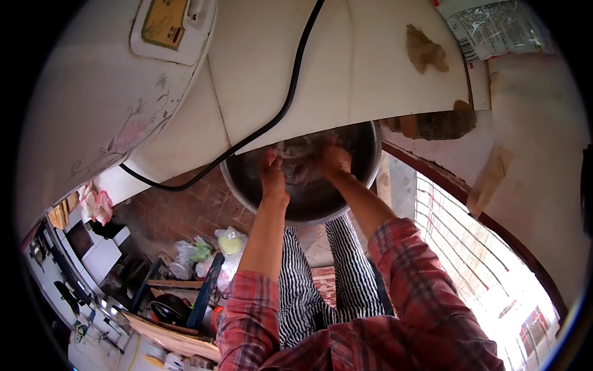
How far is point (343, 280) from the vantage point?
1.871ft

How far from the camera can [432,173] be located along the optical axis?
389mm

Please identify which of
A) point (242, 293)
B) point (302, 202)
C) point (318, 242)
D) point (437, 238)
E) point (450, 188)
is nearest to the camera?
point (242, 293)

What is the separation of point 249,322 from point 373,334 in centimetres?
17.8

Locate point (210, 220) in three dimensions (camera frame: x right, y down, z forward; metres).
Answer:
(-0.602, 0.169, 1.067)

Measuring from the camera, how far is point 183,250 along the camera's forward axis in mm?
985

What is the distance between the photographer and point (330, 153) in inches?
16.87

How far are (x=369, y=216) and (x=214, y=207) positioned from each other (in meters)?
0.96

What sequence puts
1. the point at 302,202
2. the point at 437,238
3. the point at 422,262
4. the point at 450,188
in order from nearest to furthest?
1. the point at 422,262
2. the point at 450,188
3. the point at 302,202
4. the point at 437,238

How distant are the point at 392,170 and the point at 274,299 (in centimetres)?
90.4

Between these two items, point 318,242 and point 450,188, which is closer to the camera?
point 450,188

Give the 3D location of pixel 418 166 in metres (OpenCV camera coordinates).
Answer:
(0.309, -0.076, 0.458)

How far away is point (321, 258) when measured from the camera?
119.2cm

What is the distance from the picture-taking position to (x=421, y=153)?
428 mm

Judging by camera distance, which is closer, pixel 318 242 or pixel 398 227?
pixel 398 227

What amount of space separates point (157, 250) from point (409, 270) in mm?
1795

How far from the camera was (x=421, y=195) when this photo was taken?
1063 mm

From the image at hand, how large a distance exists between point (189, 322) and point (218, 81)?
998mm

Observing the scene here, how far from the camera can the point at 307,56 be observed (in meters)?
0.14

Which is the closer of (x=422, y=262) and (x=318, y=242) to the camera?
(x=422, y=262)

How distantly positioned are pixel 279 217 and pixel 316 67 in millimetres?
262

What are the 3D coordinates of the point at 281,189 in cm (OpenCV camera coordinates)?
(-5.0, -0.8, 36.7)

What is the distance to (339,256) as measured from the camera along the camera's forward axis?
643mm
